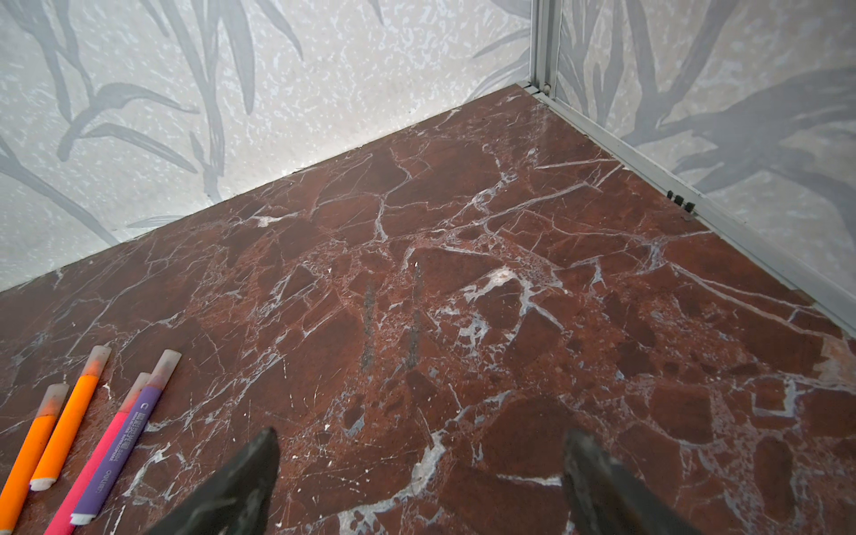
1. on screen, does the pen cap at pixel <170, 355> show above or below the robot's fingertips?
above
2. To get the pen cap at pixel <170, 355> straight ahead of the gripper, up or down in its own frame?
down
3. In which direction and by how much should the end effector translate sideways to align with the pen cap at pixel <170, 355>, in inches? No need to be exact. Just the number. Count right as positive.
-10
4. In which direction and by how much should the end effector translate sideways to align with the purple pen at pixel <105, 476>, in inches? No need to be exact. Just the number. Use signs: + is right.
-10
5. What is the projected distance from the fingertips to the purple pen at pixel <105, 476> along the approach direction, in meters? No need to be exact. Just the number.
0.09
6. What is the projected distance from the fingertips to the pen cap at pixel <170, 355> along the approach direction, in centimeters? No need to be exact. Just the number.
18
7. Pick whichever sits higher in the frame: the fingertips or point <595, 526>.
the fingertips
